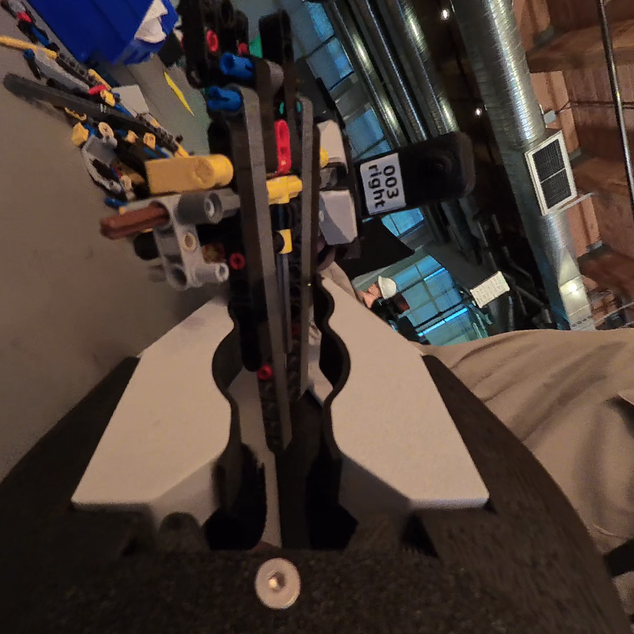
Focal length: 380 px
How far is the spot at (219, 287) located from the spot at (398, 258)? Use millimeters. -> around 1084 millimeters
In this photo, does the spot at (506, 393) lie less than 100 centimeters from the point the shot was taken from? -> yes
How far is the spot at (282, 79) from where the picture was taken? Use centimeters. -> around 10.7 centimeters
